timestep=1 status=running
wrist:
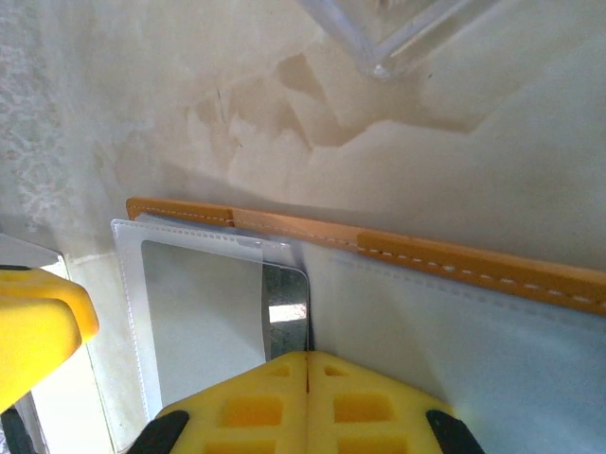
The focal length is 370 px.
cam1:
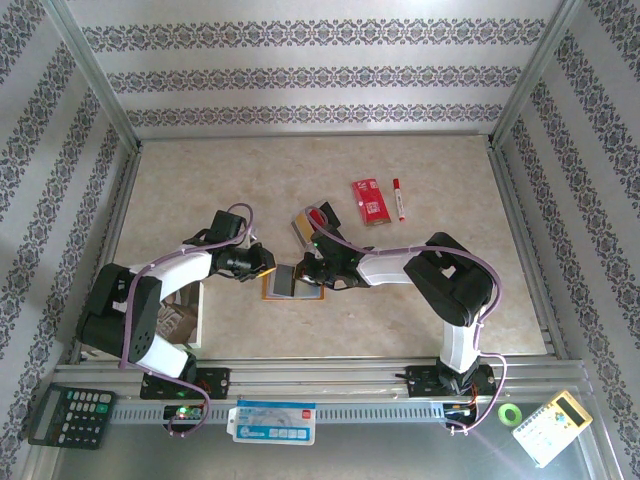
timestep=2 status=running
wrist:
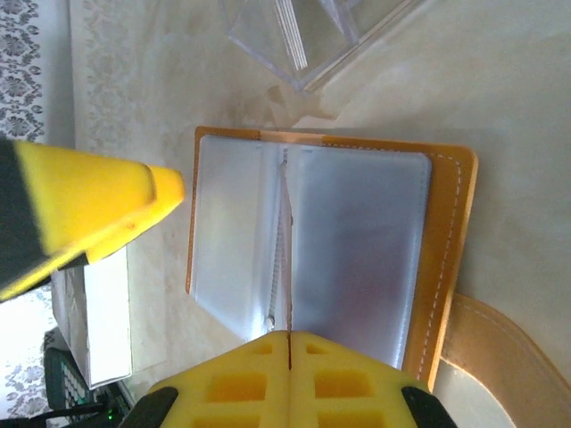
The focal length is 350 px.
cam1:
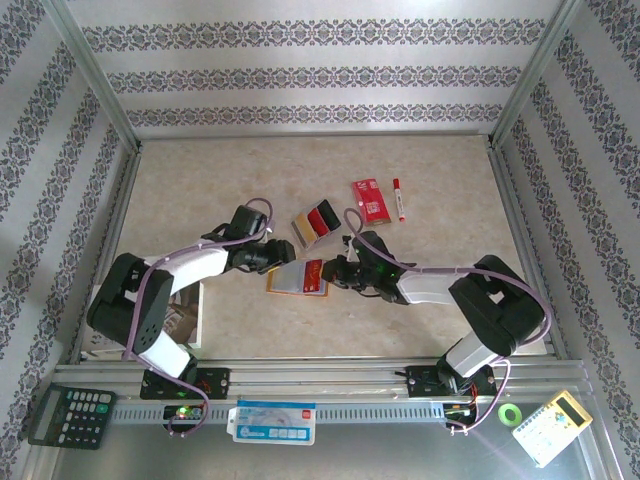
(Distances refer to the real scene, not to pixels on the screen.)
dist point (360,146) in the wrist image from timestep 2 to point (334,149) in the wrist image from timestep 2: 1.0 centimetres
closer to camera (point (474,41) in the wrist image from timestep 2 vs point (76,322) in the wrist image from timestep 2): point (474,41) in the wrist image from timestep 2
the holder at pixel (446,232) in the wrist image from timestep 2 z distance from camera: 9.5 centimetres
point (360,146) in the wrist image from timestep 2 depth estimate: 12.0 centimetres
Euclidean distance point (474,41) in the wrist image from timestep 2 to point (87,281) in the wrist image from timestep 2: 35.5 centimetres
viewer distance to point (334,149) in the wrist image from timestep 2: 11.8 centimetres
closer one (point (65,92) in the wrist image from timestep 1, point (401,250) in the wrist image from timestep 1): point (401,250) in the wrist image from timestep 1
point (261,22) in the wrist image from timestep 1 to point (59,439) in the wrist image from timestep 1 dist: 31.6 centimetres
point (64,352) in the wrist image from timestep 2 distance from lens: 59.5 centimetres
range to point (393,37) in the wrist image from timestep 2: 11.2 centimetres
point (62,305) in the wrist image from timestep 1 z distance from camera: 9.8 centimetres
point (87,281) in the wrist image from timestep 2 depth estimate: 33.2 centimetres
